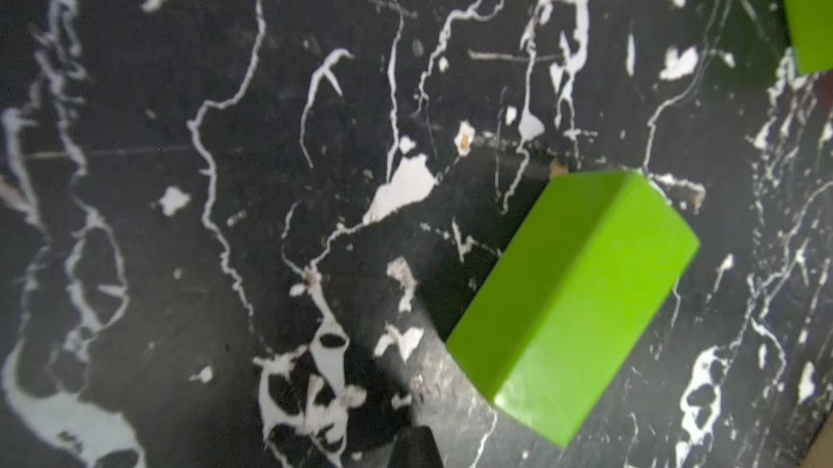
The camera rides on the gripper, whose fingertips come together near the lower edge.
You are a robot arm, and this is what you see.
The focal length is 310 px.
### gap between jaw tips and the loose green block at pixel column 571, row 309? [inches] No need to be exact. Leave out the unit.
2

